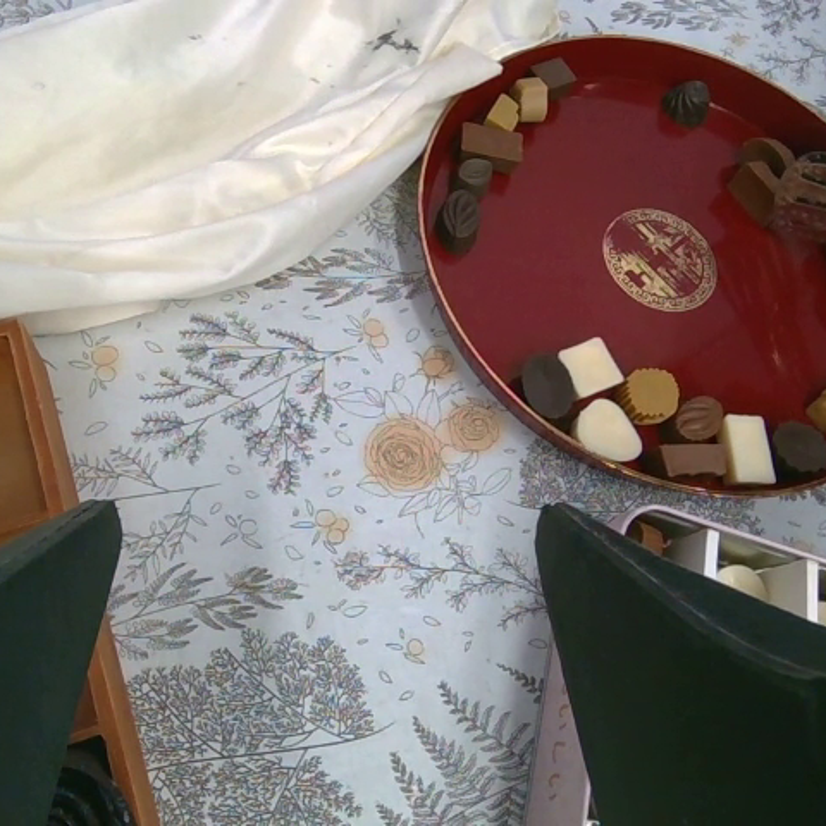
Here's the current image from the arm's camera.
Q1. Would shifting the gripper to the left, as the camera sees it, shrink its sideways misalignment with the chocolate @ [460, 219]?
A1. No.

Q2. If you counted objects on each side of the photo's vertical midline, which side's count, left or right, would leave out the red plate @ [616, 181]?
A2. Left.

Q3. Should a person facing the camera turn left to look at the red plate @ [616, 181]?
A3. Yes.

